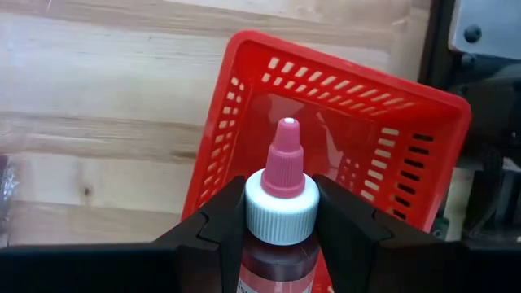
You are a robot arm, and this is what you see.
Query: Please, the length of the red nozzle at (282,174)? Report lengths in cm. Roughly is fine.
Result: approximately 3 centimetres
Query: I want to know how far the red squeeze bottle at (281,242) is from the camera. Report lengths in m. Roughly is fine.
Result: approximately 0.09 metres
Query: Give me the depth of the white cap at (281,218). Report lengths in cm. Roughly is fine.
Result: approximately 9 centimetres
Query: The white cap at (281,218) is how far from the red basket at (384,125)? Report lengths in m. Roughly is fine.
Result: approximately 0.12 metres
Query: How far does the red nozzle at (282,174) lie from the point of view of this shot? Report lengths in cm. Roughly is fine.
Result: approximately 9 centimetres
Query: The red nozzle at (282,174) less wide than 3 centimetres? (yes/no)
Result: yes
